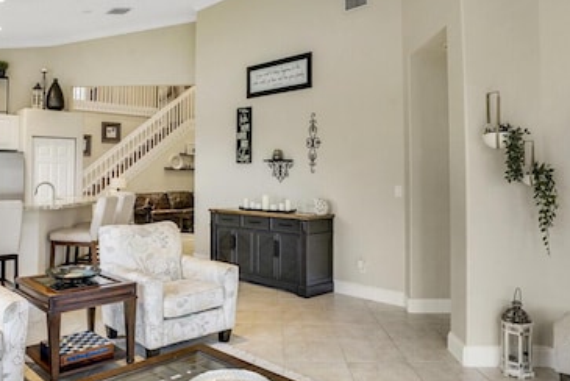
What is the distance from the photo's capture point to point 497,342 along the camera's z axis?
144 inches

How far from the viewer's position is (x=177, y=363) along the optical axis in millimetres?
2308

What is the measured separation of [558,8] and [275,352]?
10.4ft

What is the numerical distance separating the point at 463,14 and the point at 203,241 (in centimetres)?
435

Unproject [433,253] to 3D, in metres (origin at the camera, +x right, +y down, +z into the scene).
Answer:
(1.41, 0.60, 4.94)

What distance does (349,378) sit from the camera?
333 centimetres

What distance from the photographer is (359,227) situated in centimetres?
535

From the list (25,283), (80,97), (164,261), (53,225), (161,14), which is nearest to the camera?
(25,283)

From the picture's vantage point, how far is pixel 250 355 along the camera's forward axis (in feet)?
12.1

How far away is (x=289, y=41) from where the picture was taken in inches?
230

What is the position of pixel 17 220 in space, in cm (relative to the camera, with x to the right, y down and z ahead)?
(-279, 32, 503)

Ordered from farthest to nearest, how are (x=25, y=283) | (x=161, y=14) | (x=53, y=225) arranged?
(x=161, y=14) > (x=53, y=225) > (x=25, y=283)

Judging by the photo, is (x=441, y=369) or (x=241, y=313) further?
(x=241, y=313)

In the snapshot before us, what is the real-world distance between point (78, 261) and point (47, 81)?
343 cm

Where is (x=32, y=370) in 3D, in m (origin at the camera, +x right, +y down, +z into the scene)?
(-1.68, 1.19, 3.25)

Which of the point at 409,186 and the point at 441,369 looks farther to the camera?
the point at 409,186

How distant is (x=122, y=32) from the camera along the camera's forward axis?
759 cm

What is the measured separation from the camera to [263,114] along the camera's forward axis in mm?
6116

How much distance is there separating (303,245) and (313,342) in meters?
1.45

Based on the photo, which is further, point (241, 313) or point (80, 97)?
point (80, 97)

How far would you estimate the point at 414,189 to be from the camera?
4887 millimetres

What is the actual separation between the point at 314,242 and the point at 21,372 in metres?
3.21

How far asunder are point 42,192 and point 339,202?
4.95m
